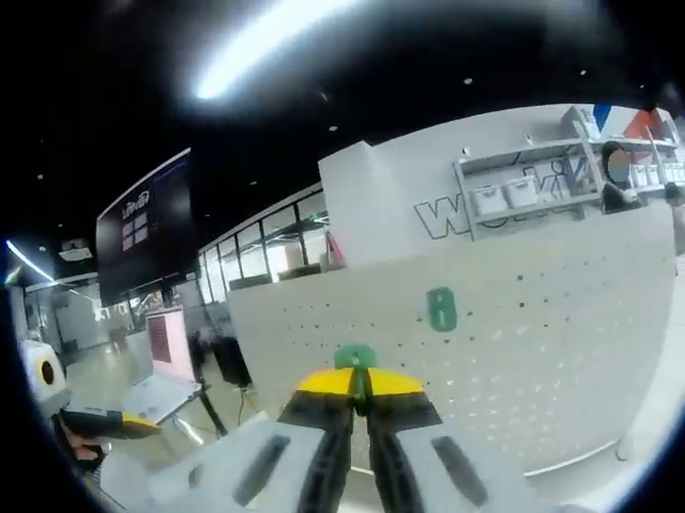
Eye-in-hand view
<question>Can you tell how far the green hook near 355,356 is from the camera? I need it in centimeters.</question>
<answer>Estimated at 11.7 centimeters.</answer>
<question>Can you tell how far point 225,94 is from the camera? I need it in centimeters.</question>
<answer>Estimated at 138.2 centimeters.</answer>
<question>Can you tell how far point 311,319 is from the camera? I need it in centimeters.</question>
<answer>Estimated at 27.5 centimeters.</answer>
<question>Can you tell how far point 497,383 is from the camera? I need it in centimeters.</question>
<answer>Estimated at 17.8 centimeters.</answer>
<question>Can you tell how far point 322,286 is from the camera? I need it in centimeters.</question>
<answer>Estimated at 26.1 centimeters.</answer>
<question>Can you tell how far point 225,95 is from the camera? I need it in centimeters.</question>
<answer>Estimated at 139.2 centimeters.</answer>
